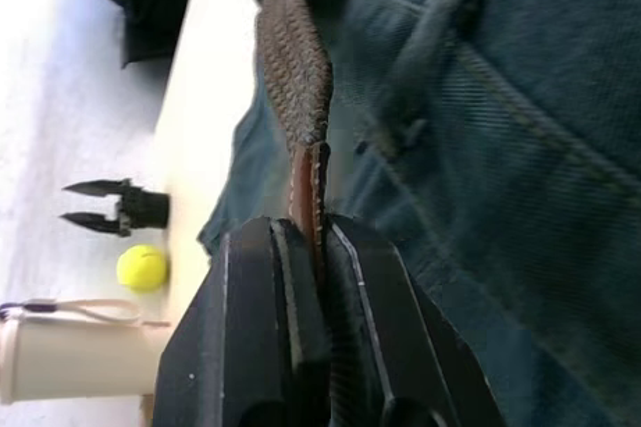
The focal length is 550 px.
the yellow ball at (142, 267) breadth: 7 cm.
range the denim shorts at (537, 106) to the yellow ball at (142, 267): 63 cm.
foreground pick, the denim shorts at (537, 106) vs the yellow ball at (142, 267): The denim shorts.
